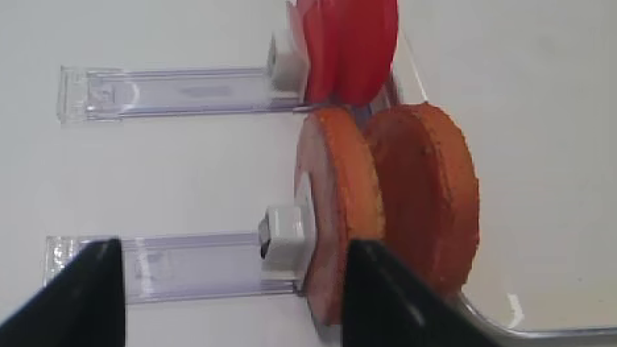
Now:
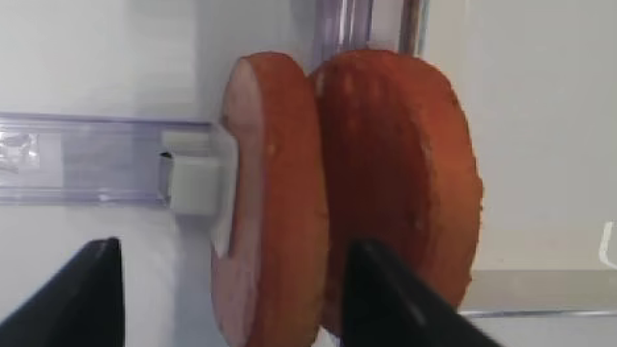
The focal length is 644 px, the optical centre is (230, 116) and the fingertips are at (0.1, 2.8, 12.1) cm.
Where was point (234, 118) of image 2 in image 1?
[305, 165]
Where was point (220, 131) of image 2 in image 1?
[298, 185]
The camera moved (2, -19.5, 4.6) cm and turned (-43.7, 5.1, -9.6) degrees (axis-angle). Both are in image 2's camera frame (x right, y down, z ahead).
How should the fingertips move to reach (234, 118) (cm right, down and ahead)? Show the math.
In image 1: (305, 165)
Lens distortion: small
Without the rotation = (305, 165) rotated by (43.7, -5.1, 9.6) degrees = (296, -395)
Shift in y = -395 - 118 = -513 px
Pixels from centre = -395 - 116 = -511 px
Depth = (focal length · move down - pixels from centre · move ahead) / shift = (644 · (-19.5) - (-511) · 4.6) / (-513) = (-12558 - (-2350.6)) / (-513) = -10207.4 / (-513) = 19.9 cm
Right of the camera = (x - centre x) · depth / focal length = (234 - 230) · 19.9 / 644 = 0.1 cm
Down from the camera = (y - centre y) · depth / focal length = (118 - 116) · 19.9 / 644 = 0.1 cm
Offset = (right, down, depth) - fingertips = (0.1, 0.1, 19.9) - (0.1, 2.8, 12.1) = (0.0, -2.7, 7.8) cm
Between the fingers? no
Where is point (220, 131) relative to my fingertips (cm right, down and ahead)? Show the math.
In image 1: (298, 185)
Lens distortion: small
Without the rotation = (298, 185) rotated by (43.7, -5.1, 9.6) degrees = (282, -366)
Shift in y = -366 - 131 = -497 px
Pixels from centre = -366 - 116 = -482 px
Depth = (focal length · move down - pixels from centre · move ahead) / shift = (644 · (-19.5) - (-482) · 4.6) / (-497) = (-12558 - (-2217.2)) / (-497) = -10340.8 / (-497) = 20.8 cm
Right of the camera = (x - centre x) · depth / focal length = (220 - 230) · 20.8 / 644 = -0.3 cm
Down from the camera = (y - centre y) · depth / focal length = (131 - 116) · 20.8 / 644 = 0.5 cm
Offset = (right, down, depth) - fingertips = (-0.3, 0.5, 20.8) - (0.1, 2.8, 12.1) = (-0.4, -2.3, 8.7) cm
Between the fingers? no
